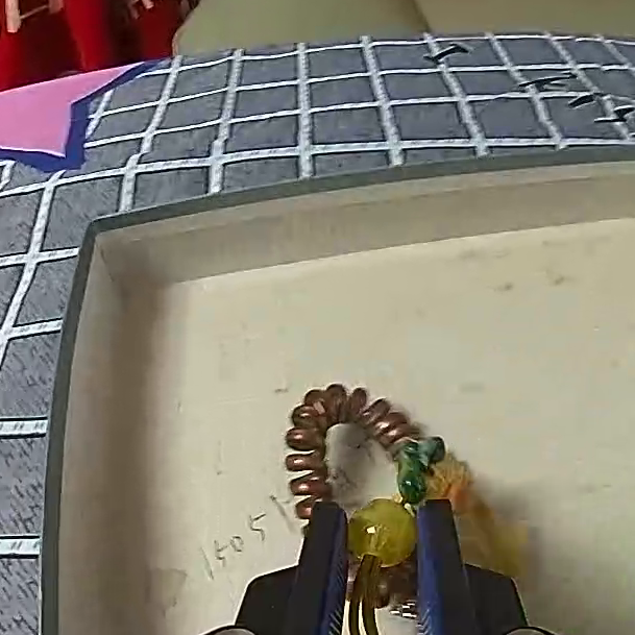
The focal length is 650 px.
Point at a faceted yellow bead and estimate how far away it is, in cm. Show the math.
Location: (386, 534)
Endpoints: (382, 498), (382, 564)
Apparent size = 564 − 498 = 66 px
Physical size ≈ 1.3 cm
Distance = focal length × physical size / apparent size = 650 × 1.3 / 66 = 12.8 cm
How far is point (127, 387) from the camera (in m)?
0.183
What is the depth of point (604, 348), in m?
0.197
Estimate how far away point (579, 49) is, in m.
0.348
